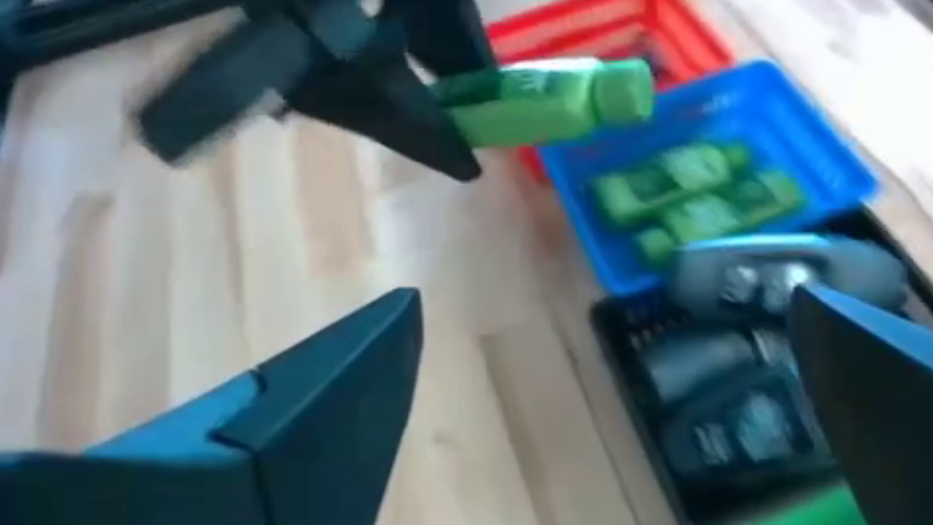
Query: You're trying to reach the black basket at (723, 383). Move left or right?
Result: Right.
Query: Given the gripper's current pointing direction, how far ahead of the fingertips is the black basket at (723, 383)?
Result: 14.6 cm.
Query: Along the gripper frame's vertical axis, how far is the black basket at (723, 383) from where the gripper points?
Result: 11.6 cm down.
